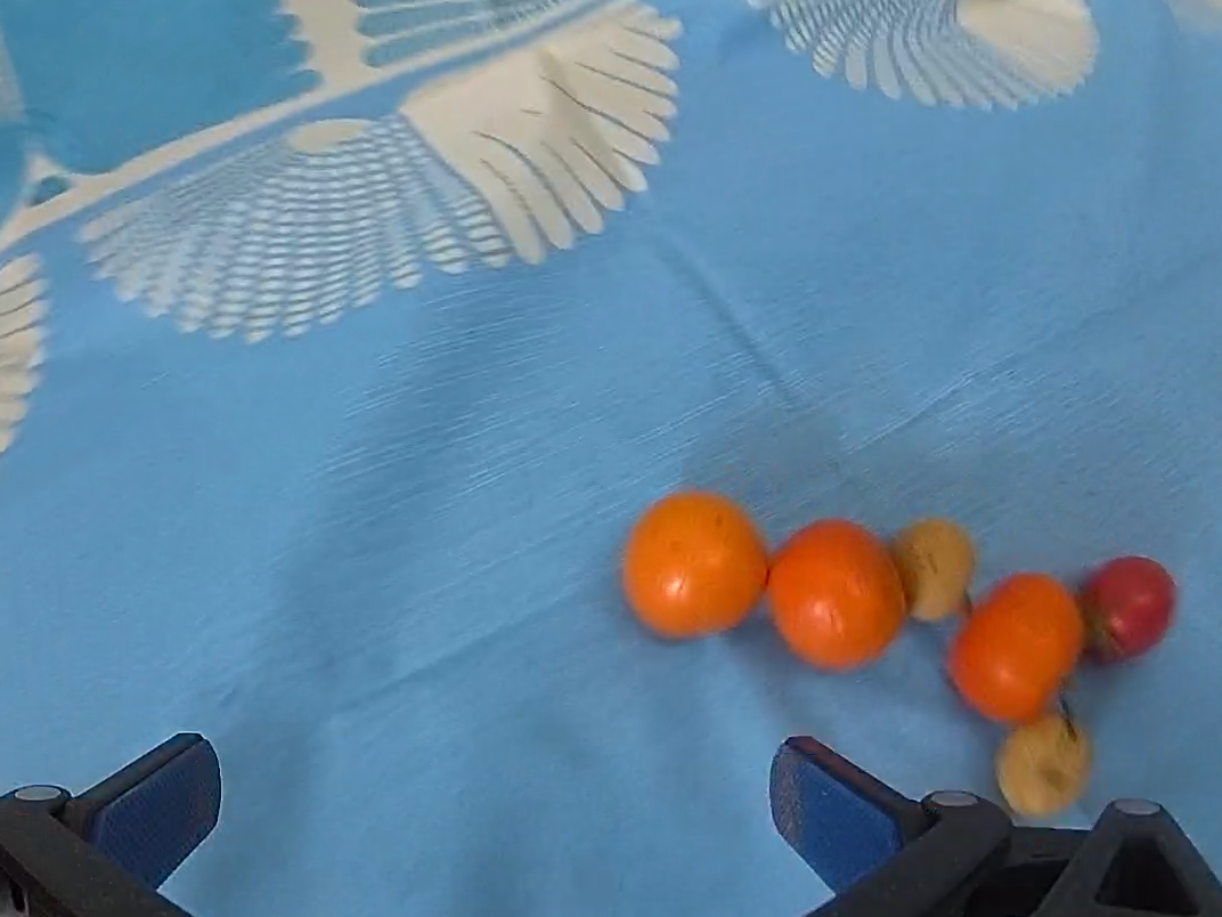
Input: Which would the camera see as farther away: the blue cloth near (286, 438) or the red fruit near (1129, 597)?
Output: The blue cloth
Input: Quick one: is the orange fruit near (692, 571) under 7 centimeters wide?
Output: Yes
Input: If I'm looking through this camera, how far away is the orange fruit near (692, 571)?
Output: 19.7 centimeters
Input: What's the distance between the blue cloth near (286, 438) and the orange fruit near (692, 571)?
Output: 12.8 centimeters
